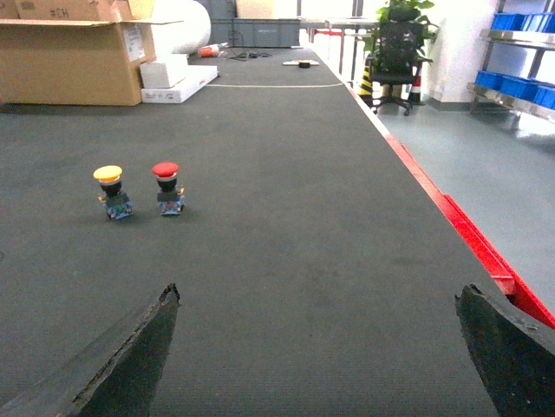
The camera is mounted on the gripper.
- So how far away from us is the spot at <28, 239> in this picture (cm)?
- 49.8 cm or so.
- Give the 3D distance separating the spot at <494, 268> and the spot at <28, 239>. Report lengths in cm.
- It comes to 65.0 cm.
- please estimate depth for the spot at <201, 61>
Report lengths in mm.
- Around 2111 mm.
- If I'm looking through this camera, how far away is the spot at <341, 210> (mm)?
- I'd say 581 mm.
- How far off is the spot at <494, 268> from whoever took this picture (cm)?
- The depth is 46.2 cm.
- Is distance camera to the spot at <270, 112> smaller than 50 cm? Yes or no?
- no
